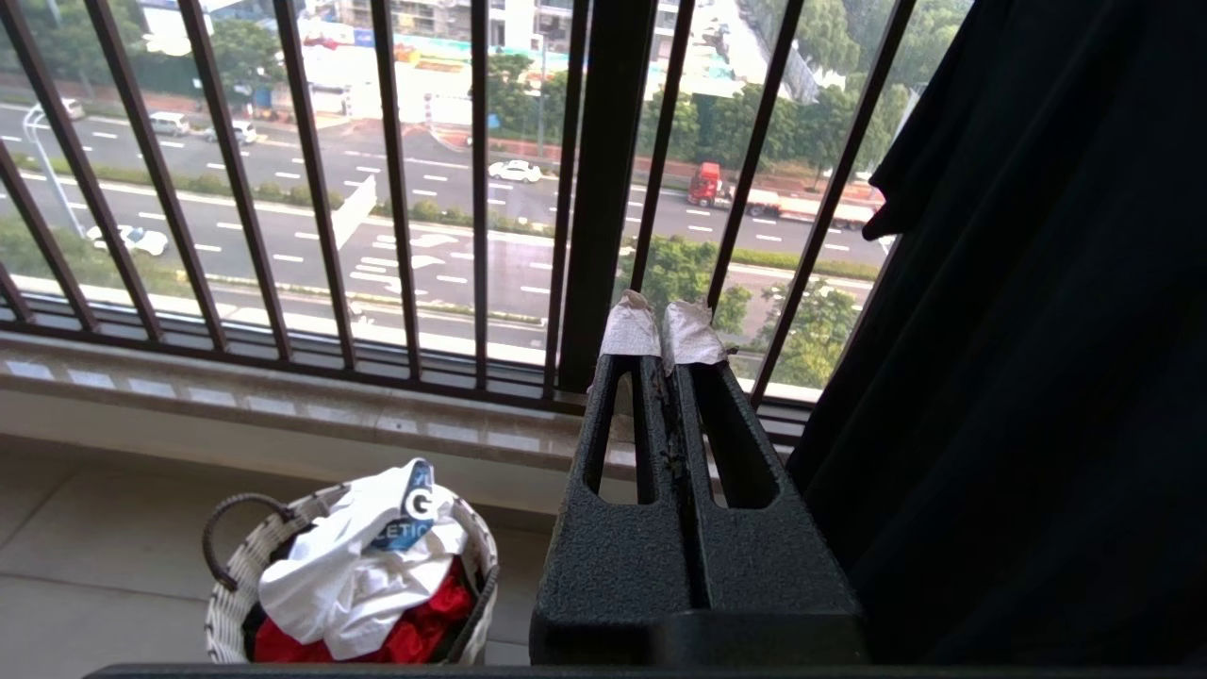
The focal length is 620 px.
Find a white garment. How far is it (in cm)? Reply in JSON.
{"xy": [337, 590], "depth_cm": 75.6}
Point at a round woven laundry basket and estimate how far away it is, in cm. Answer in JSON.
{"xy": [237, 587], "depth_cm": 86.3}
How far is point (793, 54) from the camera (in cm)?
79.1
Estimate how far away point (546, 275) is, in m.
1.087
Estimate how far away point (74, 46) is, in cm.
86.6
